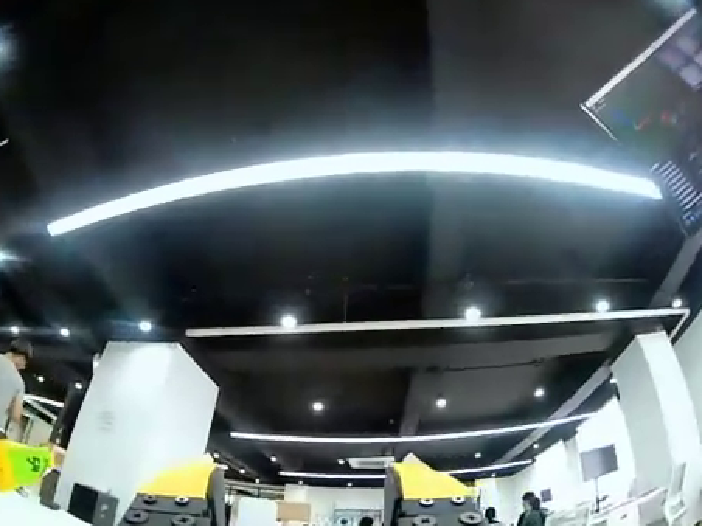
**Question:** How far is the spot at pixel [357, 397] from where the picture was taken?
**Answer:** 443 centimetres

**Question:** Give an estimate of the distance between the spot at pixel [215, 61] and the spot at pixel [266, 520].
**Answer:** 318 centimetres

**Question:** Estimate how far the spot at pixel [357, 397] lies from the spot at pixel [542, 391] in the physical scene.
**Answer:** 303 centimetres

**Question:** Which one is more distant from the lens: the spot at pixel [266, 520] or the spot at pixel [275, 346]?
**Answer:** the spot at pixel [275, 346]

